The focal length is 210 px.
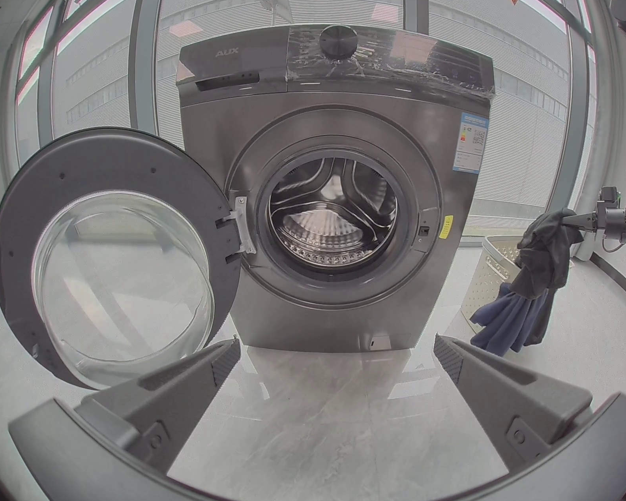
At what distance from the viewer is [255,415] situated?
48.9 centimetres

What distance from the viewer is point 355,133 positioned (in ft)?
1.03

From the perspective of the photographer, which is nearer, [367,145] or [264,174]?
[367,145]

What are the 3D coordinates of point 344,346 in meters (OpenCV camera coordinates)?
(0.097, 0.311, 0.626)

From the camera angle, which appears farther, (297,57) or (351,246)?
(351,246)

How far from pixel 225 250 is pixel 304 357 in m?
0.47

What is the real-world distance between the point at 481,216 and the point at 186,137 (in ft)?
5.52

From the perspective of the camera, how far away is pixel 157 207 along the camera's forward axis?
0.856 ft

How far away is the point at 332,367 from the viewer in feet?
2.04

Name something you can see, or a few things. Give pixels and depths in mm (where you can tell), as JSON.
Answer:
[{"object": "drum", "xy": [334, 211], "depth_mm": 704}, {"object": "open door", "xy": [111, 250]}]

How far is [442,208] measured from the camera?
1.193ft

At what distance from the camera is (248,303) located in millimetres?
550

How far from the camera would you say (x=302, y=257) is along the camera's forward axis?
55.8cm

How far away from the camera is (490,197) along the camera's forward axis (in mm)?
1089

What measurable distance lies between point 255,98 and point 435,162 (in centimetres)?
34.2

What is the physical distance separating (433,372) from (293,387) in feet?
1.50

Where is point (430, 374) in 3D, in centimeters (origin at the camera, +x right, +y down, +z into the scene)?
(37.6, 42.0, 55.4)

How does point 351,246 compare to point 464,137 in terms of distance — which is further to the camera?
point 351,246
